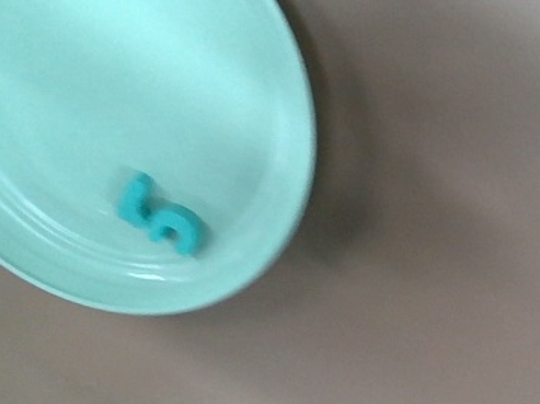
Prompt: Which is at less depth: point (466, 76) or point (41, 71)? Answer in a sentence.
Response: It looks like point (466, 76) is nearer.

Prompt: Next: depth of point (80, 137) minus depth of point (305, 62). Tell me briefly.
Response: By about 4.3cm.

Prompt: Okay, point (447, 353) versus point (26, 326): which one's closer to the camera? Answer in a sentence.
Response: That's point (447, 353).

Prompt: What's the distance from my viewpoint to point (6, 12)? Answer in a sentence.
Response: Point (6, 12) sits about 27.7cm away.

